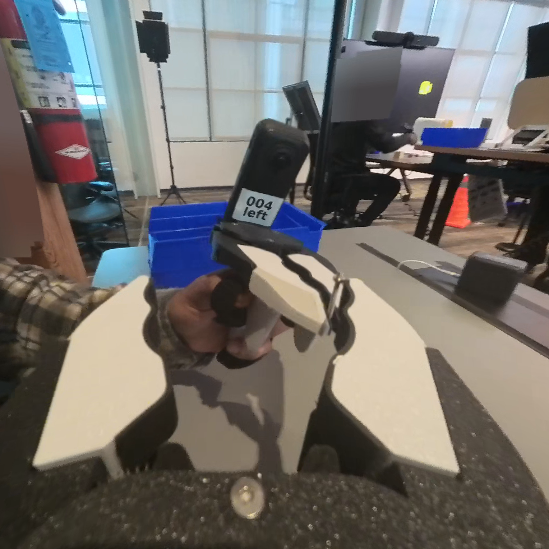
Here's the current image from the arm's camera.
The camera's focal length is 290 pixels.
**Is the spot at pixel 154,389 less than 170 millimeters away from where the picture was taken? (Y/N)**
Y.

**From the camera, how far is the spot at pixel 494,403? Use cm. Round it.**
~31 centimeters.

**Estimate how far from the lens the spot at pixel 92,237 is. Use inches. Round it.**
~84 inches.

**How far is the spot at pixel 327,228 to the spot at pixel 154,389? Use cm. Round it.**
~280 centimeters.

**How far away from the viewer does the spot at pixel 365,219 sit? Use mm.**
~2655 millimeters.

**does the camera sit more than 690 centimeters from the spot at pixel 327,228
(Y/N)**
N.

